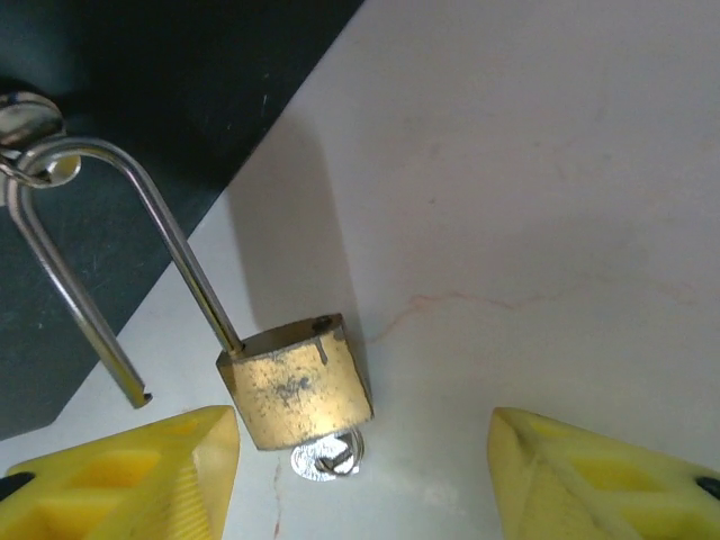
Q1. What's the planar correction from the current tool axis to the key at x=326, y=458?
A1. left by 0.010 metres, then down by 0.023 metres

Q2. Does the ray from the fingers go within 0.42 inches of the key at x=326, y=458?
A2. no

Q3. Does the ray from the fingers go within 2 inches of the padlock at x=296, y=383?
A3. yes

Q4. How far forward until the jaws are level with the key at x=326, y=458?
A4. 0.011 metres

